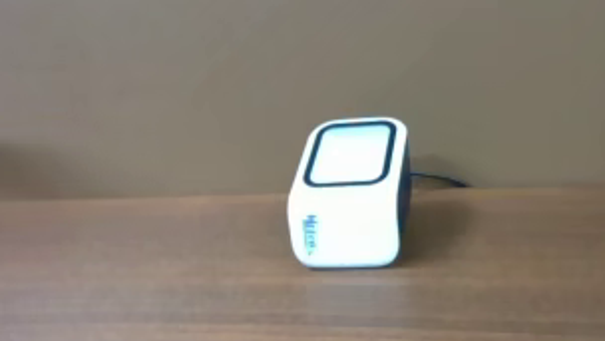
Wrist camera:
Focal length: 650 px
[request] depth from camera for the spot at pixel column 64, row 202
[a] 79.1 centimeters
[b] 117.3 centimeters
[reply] a
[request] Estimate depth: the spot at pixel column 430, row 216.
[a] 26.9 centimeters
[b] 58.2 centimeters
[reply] b
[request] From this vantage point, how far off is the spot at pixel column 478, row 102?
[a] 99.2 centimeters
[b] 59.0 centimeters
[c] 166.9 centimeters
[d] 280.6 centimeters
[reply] b
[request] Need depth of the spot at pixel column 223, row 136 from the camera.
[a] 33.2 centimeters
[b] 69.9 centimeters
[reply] b
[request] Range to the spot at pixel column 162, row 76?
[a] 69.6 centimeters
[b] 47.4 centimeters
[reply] a
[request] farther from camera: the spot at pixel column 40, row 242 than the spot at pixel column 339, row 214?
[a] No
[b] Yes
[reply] b
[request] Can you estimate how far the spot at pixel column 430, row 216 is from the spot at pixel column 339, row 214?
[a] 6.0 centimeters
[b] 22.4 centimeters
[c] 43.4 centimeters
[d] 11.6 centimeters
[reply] d
